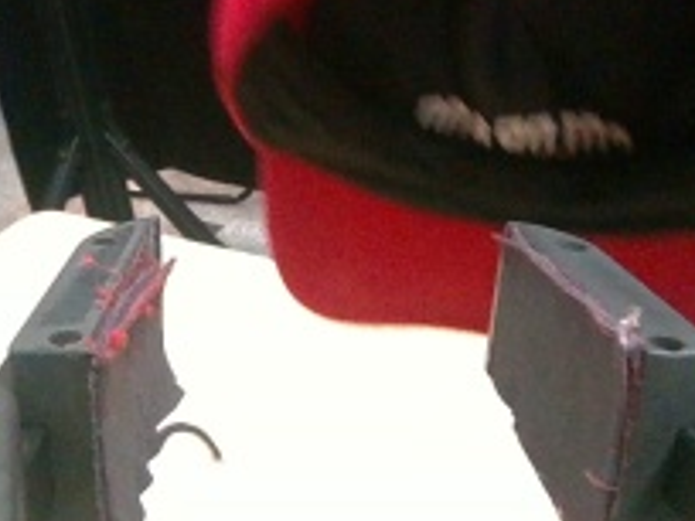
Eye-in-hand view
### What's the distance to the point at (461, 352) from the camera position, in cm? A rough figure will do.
49 centimeters.

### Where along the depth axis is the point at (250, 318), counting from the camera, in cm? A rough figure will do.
53 centimeters.

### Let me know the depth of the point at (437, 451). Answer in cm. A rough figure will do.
42 centimeters.

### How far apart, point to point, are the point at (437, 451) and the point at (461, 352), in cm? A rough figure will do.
9 centimeters.

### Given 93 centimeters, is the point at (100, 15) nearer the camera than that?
Nope.

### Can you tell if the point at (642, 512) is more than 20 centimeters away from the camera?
Nope.

